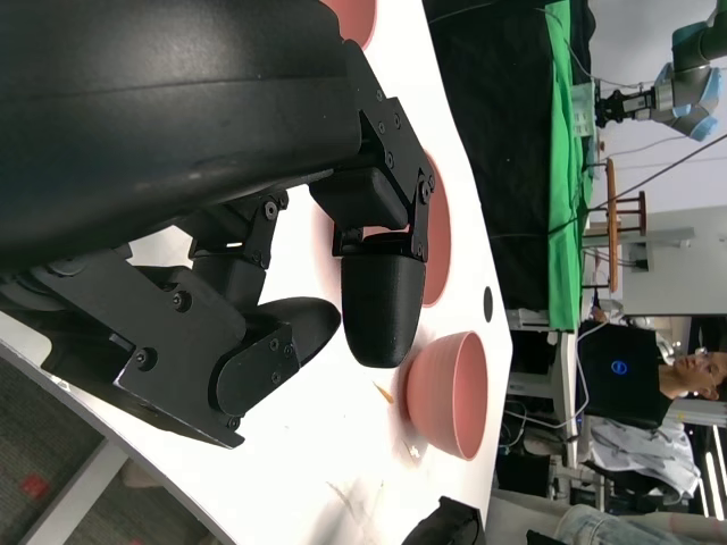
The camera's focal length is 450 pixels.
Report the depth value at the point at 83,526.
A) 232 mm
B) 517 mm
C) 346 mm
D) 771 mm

D)

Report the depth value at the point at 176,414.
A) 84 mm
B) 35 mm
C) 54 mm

A)

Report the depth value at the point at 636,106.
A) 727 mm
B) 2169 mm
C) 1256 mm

C)

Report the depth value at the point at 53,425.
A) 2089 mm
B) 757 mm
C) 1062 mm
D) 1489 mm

B)

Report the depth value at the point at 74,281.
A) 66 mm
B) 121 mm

A)

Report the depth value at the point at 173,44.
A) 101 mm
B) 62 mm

B)

